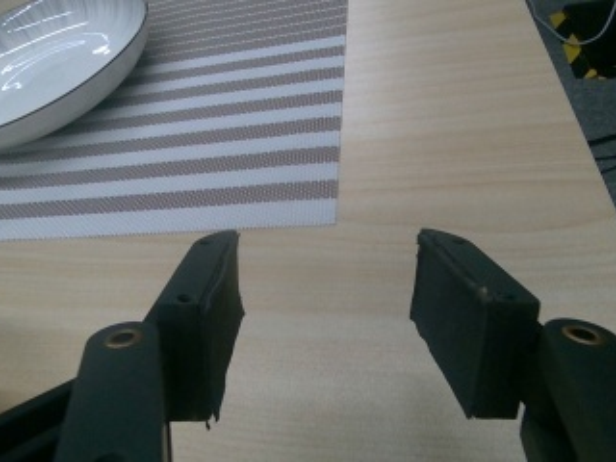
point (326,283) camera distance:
0.169 m
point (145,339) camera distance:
0.065 m
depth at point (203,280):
0.078 m
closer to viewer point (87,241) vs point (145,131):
Point (87,241)
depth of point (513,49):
0.232 m
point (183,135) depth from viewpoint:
0.243 m
